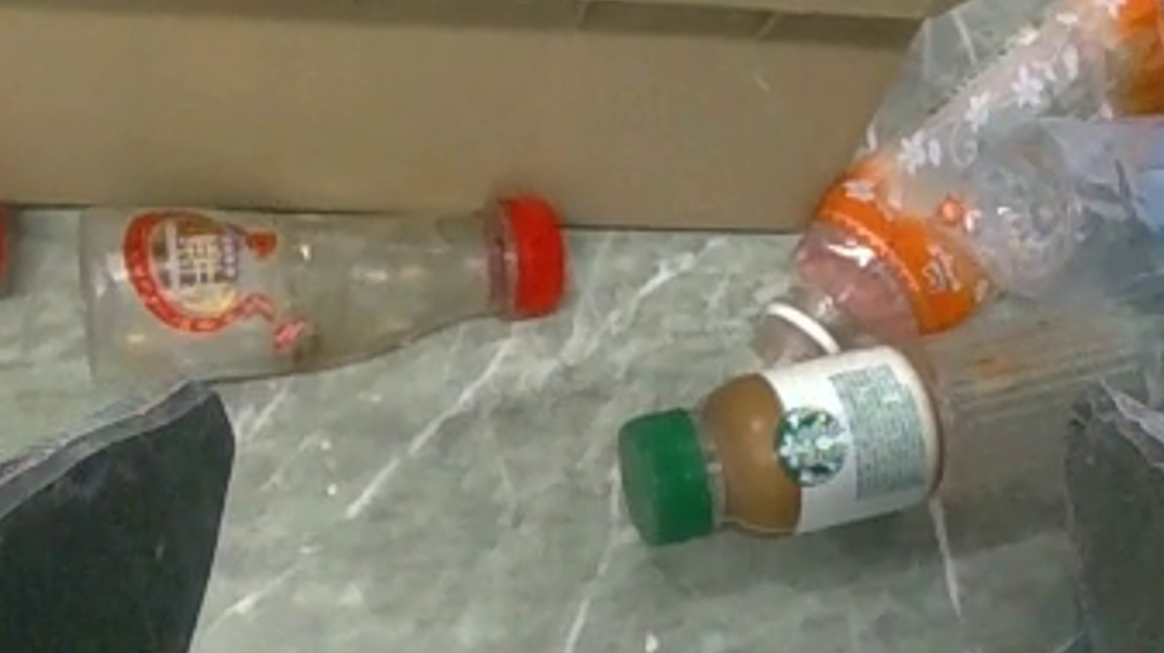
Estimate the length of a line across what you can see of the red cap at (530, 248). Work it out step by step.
Actual span ≈ 3.9 cm
Edge pixels: (530, 198), (530, 316)
Apparent span = 316 - 198 = 118 px
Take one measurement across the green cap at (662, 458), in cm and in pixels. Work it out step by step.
Actual span ≈ 4.0 cm
Edge pixels: (654, 412), (679, 541)
Apparent span = √((679 - 654)² + (541 - 412)²) = 131 px
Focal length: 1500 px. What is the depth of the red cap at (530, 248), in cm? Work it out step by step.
Distance from the camera = focal length × actual span / apparent span = 1500 × 3.9 / 118 = 49.6 cm
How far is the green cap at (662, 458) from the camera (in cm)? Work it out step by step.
Distance from the camera = focal length × actual span / apparent span = 1500 × 4.0 / 131 = 45.8 cm
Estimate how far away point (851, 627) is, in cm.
47.3
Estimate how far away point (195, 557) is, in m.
0.142
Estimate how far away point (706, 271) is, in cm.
54.0
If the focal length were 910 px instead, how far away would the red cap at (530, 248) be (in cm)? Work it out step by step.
Distance from the camera = focal length × actual span / apparent span = 910 × 3.9 / 118 = 30.1 cm
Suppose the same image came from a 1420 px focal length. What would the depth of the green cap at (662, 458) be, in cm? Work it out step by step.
Distance from the camera = focal length × actual span / apparent span = 1420 × 4.0 / 131 = 43.4 cm
